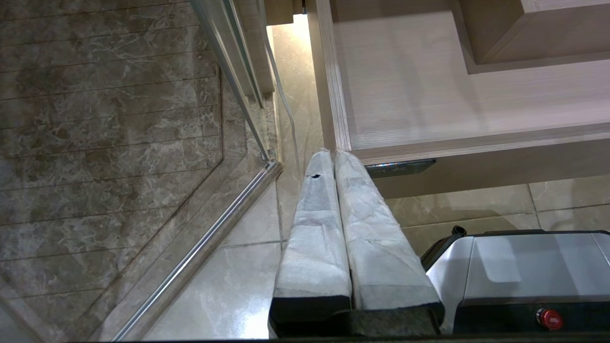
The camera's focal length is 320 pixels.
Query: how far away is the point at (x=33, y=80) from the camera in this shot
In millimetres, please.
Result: 806 millimetres
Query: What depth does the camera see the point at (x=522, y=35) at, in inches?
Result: 17.8 inches
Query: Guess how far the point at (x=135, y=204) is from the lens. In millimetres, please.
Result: 702 millimetres
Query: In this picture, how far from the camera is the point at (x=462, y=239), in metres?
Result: 0.459 metres
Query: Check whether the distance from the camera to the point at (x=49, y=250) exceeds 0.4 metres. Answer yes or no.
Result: Yes
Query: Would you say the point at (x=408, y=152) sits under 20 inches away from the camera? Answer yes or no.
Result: Yes
